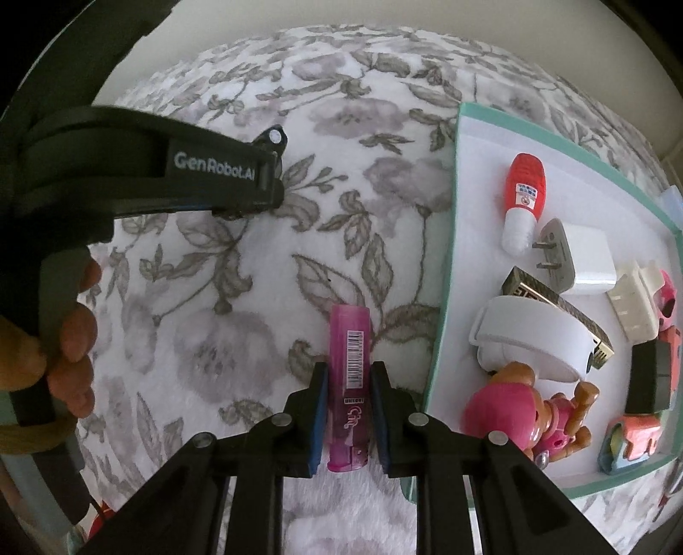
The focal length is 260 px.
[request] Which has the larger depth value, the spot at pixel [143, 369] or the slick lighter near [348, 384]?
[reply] spot at pixel [143, 369]
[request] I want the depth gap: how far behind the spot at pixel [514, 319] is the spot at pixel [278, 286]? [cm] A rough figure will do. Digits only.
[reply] 6
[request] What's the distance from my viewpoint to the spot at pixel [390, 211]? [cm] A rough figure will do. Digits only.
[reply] 15
